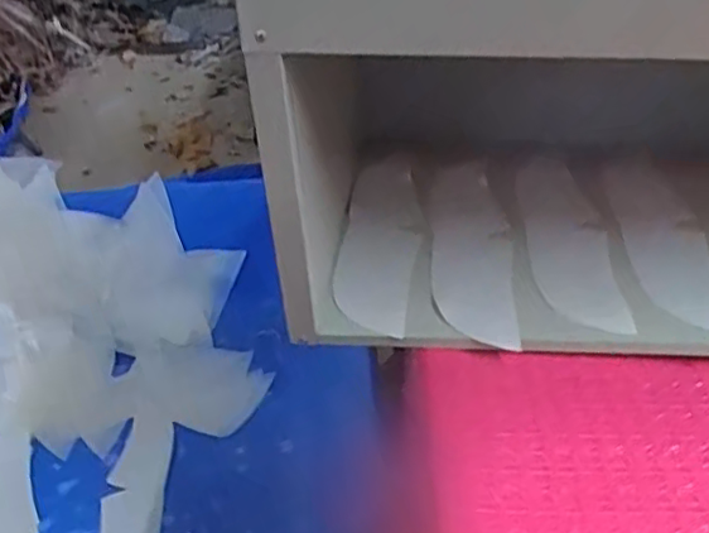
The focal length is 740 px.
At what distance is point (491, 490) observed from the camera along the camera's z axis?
0.424 metres

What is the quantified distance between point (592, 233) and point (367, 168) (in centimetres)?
22.0

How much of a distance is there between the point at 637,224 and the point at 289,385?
490 millimetres

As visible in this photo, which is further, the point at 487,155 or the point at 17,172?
the point at 17,172

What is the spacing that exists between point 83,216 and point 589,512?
0.797m

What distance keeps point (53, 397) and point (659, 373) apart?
746 millimetres

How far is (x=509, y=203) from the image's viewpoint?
63.7cm

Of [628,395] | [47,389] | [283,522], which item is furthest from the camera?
[47,389]

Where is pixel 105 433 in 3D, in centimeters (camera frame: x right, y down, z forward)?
(-29.3, 19.7, 87.5)

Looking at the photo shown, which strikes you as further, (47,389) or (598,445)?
(47,389)

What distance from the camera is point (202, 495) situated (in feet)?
2.647

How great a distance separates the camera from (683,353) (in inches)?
19.63

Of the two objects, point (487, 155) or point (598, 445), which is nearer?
point (598, 445)

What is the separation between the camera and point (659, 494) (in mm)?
426

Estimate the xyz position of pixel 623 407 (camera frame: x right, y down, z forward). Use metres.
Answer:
(0.171, 0.089, 0.472)

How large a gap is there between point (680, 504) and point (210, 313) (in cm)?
70.2

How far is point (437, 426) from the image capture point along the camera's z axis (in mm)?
481

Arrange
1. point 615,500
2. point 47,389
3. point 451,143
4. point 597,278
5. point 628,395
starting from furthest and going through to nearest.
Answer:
point 47,389, point 451,143, point 597,278, point 628,395, point 615,500

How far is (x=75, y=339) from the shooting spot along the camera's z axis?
0.983 metres

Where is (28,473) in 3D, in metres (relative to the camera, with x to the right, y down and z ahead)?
(-0.373, 0.236, 0.852)

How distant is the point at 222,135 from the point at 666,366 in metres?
2.332

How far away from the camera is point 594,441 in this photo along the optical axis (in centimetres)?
45.3

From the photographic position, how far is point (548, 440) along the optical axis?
453 millimetres
